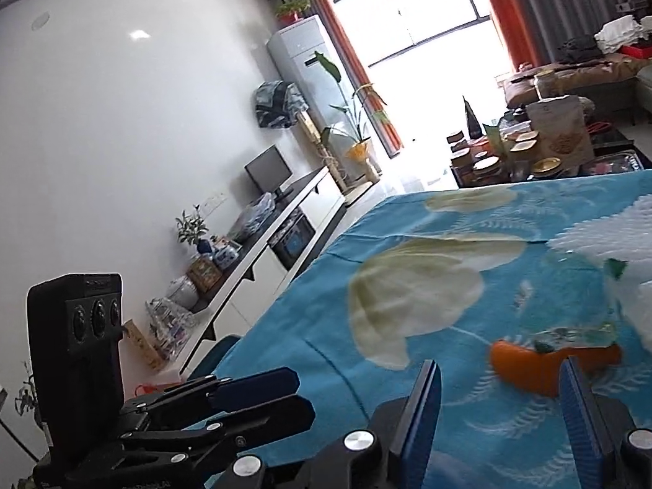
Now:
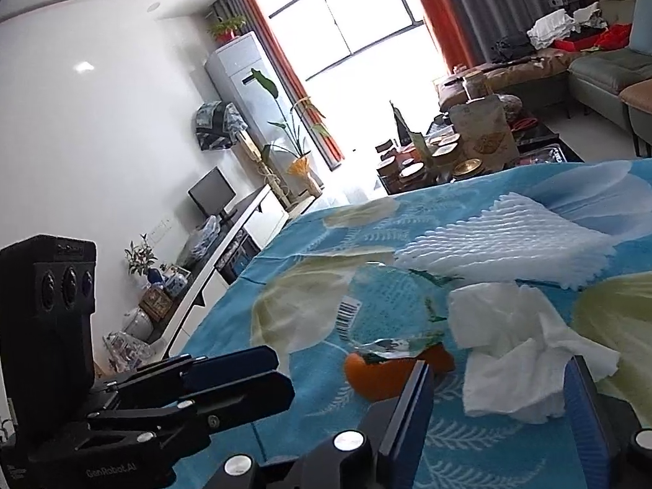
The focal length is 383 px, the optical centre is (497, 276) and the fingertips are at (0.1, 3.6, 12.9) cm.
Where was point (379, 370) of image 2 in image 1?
[544, 360]
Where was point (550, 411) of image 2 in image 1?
out of view
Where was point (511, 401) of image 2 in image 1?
out of view
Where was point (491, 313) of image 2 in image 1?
out of view
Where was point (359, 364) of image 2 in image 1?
[521, 353]
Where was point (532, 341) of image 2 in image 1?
out of view
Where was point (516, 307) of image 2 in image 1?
out of view
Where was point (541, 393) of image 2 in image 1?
out of view
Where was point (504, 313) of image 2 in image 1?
out of view
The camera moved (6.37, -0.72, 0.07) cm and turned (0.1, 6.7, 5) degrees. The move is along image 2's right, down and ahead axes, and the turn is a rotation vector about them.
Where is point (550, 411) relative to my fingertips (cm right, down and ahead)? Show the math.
In image 1: out of view, so can't triangulate
Depth ≈ 14.6 cm
Right of the camera ≈ 2.1 cm
Down from the camera ≈ 5.4 cm
From the fingertips = (right, down, depth) − fingertips = (2.1, 5.4, 14.6) − (0.1, 3.6, 12.9) = (2.0, 1.8, 1.7) cm
Between the fingers? no
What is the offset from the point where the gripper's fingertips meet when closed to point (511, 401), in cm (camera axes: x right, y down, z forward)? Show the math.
In image 1: out of view, so can't triangulate
Depth ≈ 14.3 cm
Right of the camera ≈ 0.5 cm
Down from the camera ≈ 4.9 cm
From the fingertips = (right, down, depth) − fingertips = (0.5, 4.9, 14.3) − (0.1, 3.6, 12.9) = (0.4, 1.3, 1.4) cm
Between the fingers? maybe
